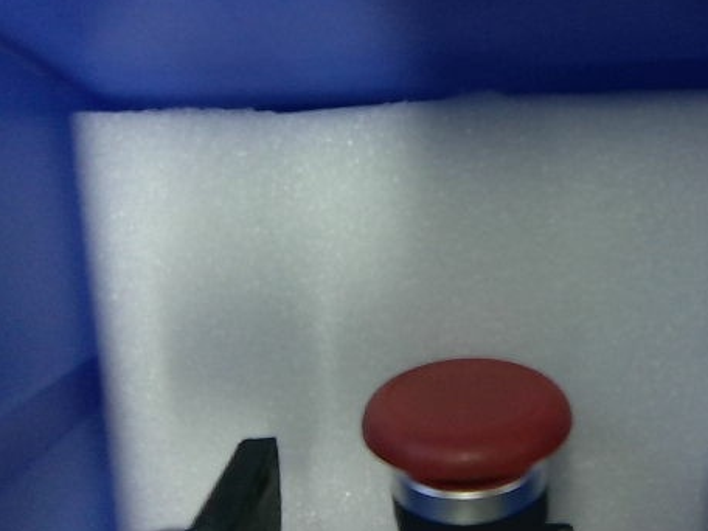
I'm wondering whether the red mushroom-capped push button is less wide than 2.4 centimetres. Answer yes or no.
No.

